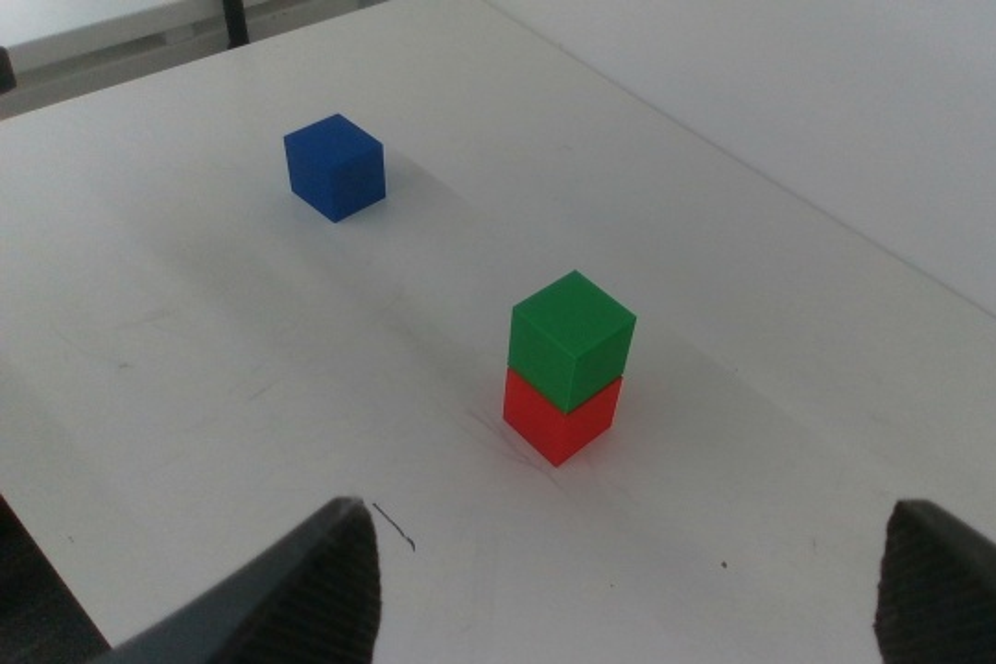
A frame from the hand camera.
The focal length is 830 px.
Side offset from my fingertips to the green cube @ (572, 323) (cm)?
1.6 centimeters to the left.
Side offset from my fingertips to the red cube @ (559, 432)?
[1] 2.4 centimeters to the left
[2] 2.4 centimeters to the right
1
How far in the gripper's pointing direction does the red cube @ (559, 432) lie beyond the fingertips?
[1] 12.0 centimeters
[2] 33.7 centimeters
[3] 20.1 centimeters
2
